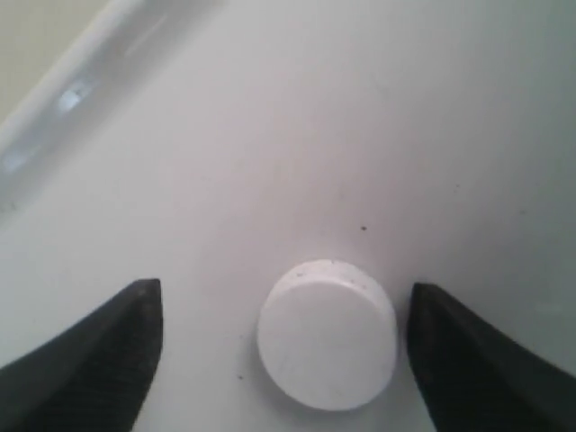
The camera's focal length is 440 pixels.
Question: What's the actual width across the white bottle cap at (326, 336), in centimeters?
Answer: 4.0 cm, roughly.

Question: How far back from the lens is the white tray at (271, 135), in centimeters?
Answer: 13.2 cm from the camera.

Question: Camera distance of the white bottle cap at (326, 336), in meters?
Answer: The white bottle cap at (326, 336) sits about 0.127 m away.

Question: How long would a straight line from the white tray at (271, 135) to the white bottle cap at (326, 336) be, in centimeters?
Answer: approx 6.1 cm

